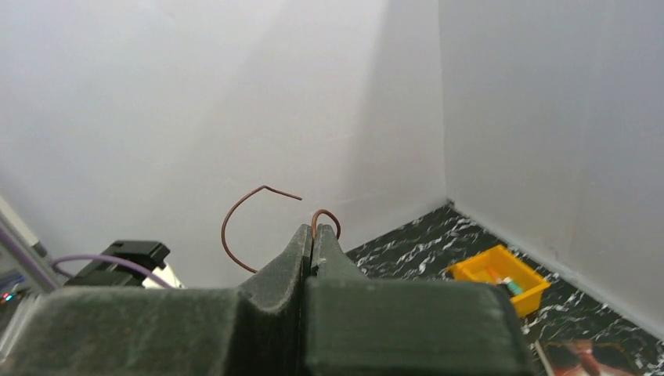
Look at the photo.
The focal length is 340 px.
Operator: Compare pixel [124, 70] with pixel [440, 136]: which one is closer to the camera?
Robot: pixel [124, 70]
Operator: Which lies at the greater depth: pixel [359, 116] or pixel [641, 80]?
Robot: pixel [359, 116]
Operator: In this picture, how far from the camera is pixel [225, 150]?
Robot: about 30.4in
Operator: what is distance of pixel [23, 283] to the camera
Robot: about 25.8in
